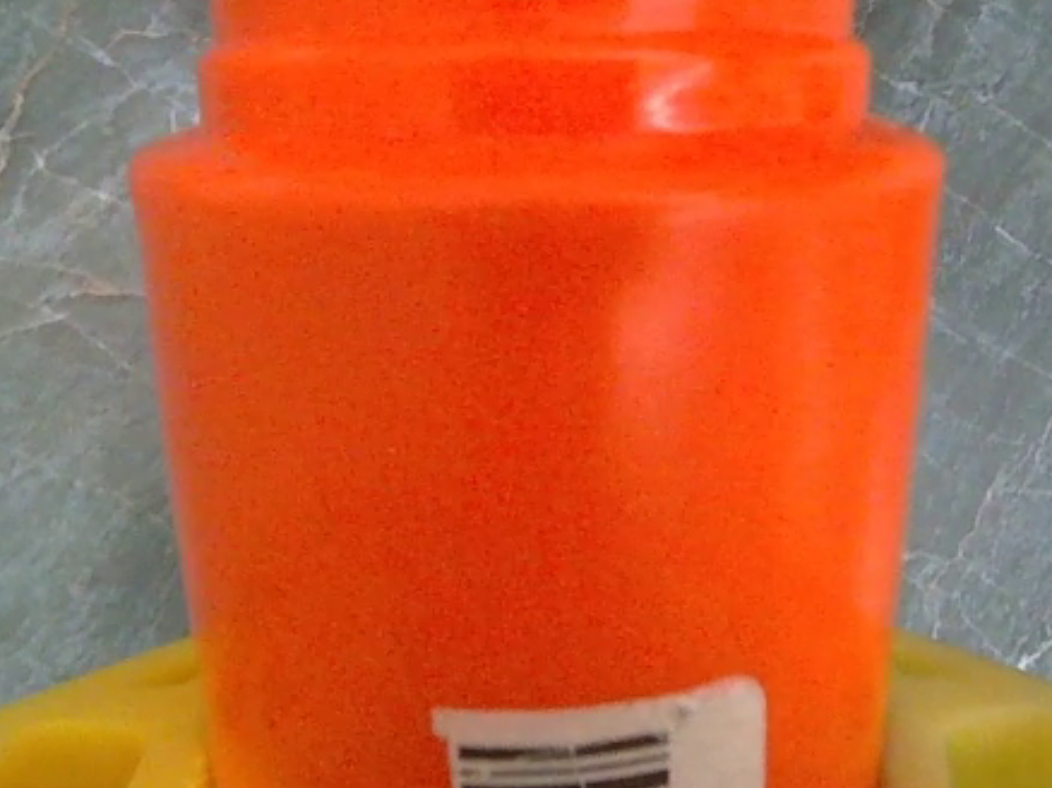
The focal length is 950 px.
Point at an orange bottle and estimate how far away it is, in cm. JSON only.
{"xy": [534, 392], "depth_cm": 4.7}
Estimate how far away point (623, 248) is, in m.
0.045
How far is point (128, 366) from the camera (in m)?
0.127
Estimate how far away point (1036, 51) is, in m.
0.164
